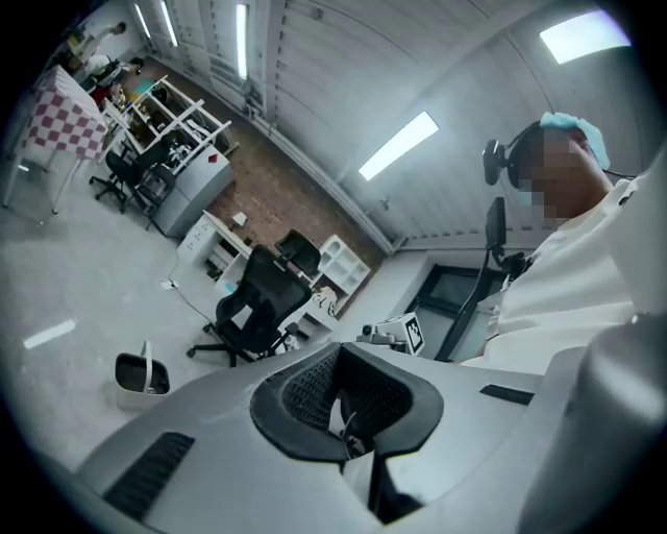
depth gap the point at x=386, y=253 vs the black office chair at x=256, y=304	8.1 feet
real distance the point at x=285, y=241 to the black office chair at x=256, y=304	1.6 feet
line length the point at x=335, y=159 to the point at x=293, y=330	9.1 feet
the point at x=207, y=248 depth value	7.0 feet
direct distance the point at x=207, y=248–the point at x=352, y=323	9.2 feet
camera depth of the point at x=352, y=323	9.2 feet
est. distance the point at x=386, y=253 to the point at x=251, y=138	12.6 feet
